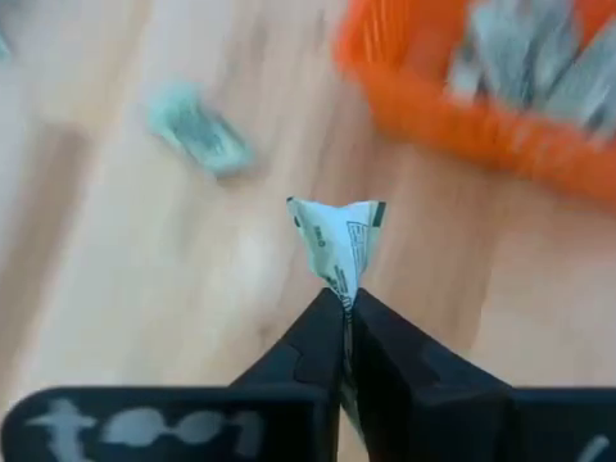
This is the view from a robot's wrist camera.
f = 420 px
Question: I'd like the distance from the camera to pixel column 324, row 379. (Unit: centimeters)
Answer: 6.1

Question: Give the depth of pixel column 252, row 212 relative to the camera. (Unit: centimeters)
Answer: 17.4

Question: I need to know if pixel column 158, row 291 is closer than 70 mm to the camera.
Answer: Nope

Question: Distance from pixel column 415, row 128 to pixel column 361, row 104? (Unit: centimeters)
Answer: 3.6

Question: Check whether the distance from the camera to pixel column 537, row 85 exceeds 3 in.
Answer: Yep

